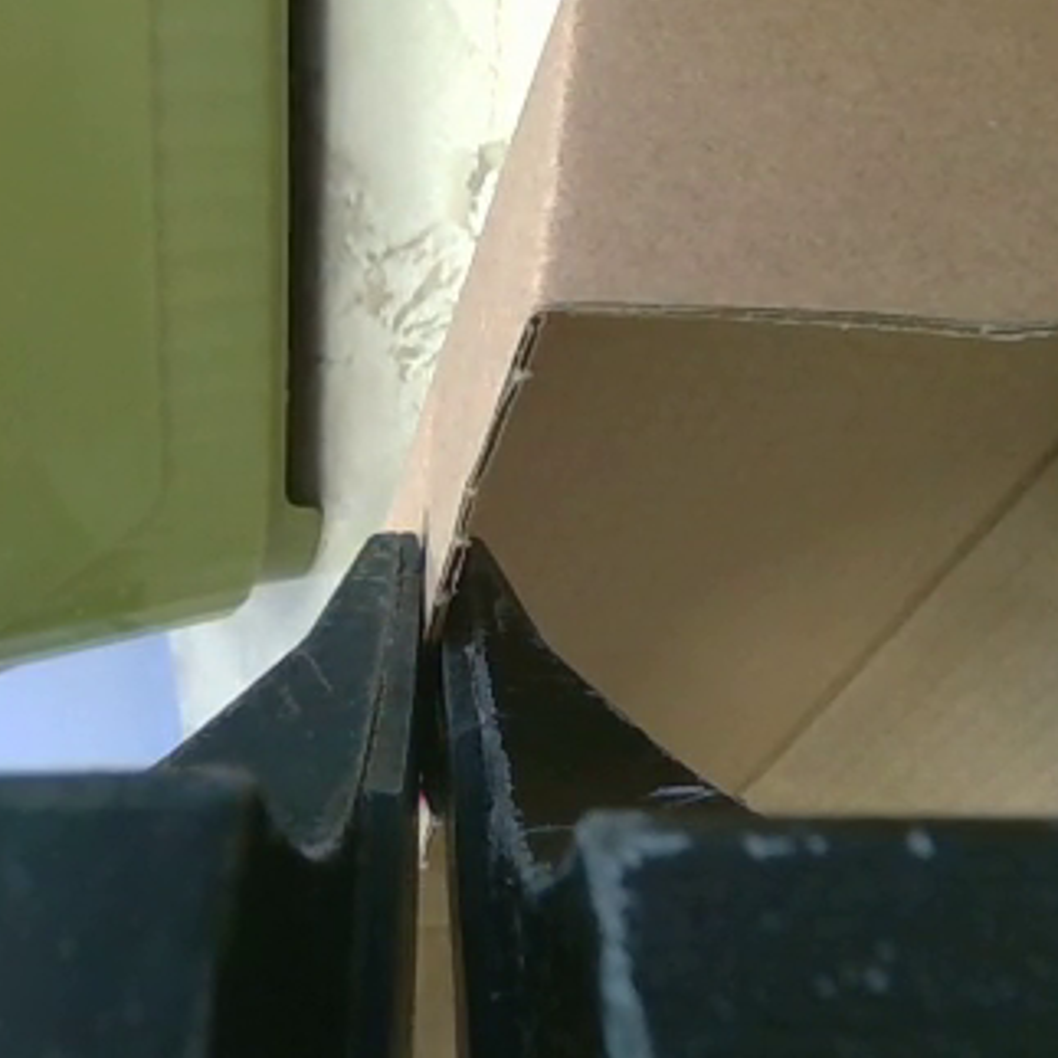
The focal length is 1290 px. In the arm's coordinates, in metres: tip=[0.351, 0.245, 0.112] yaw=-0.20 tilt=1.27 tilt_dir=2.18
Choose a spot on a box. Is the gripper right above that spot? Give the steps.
Box: pixel (836, 424)
Where the gripper would land: (772, 524)
Error right in the image ≈ 0.009 m
Error up in the image ≈ 0.015 m
Image right, in the arm's axes = (cos(yaw), sin(yaw)) = (cos(-0.20), sin(-0.20)) = (0.980, -0.199)
Image up, in the arm's axes = (-sin(yaw), cos(yaw)) = (0.199, 0.980)
Move = error right × image right + error up × image up = 0.009 × (0.980, -0.199) + 0.015 × (0.199, 0.980) = (0.012, 0.013) m
Goal = tip + move = (0.351, 0.245) + (0.012, 0.013) = (0.363, 0.258) m
Distance to move = √(0.012² + 0.013²) = 0.018 m
Lined up (within 0.02 m)? 0.018 < 0.02, so yes
